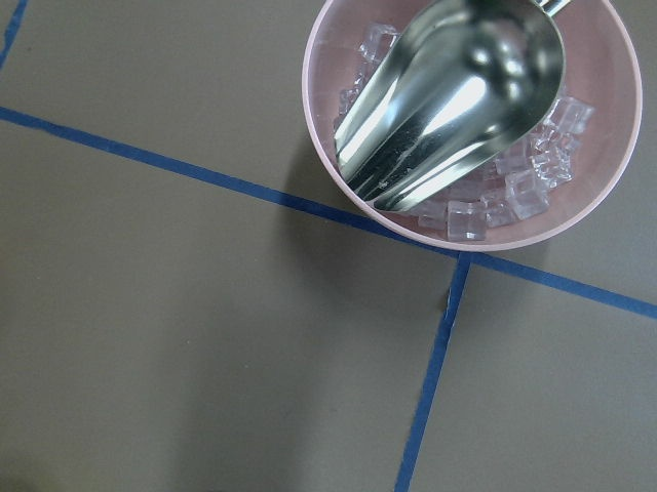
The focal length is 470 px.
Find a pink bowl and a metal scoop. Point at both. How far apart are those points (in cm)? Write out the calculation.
Pink bowl: pixel (603, 77), depth ≈ 30.9 cm
Metal scoop: pixel (470, 76), depth ≈ 29.6 cm
Gap in the image plane ≈ 9.1 cm
Depth gap = 30.9 − 29.6 = 1.3 cm
Straight-line distance = √(gap in the image plane² + depth gap²) = √(9.1² + 1.3²) = 9.2 cm
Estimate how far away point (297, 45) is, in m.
0.384
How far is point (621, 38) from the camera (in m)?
0.293
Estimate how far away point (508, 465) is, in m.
0.341
